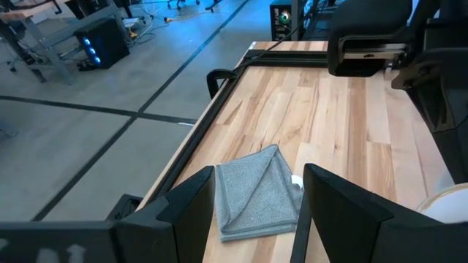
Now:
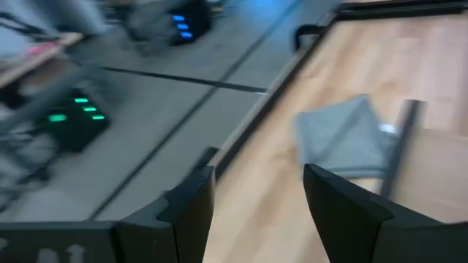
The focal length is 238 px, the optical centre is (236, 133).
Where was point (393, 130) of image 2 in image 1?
[298, 181]
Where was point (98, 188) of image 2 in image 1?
out of view
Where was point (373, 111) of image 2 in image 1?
[282, 161]
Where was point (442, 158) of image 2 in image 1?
hidden
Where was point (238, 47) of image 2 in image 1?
[157, 74]
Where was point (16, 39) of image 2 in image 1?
out of view
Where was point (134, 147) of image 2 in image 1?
[29, 196]
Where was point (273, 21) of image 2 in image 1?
[192, 50]
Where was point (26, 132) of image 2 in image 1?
out of view
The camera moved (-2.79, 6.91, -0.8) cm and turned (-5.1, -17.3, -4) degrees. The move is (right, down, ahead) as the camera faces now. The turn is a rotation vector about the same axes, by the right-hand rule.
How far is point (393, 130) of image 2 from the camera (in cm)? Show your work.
In image 1: (298, 181)
Lens distortion: small
With the camera's turn undone = (298, 181) rotated by (5.1, 17.3, 4) degrees = (379, 172)
Disparity in y = 172 - 130 = 42 px
Pixels from centre = 172 - 133 = 39 px
Depth = (focal length · move down - pixels from centre · move ahead) / disparity = (238 · 6.91 - 39 · (-0.8)) / 42 = (1644.58 - (-31.2)) / 42 = 1675.78 / 42 = 39.9 cm
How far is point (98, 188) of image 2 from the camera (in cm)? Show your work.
In image 1: out of view, so can't triangulate
Estimated depth ≈ 188.2 cm
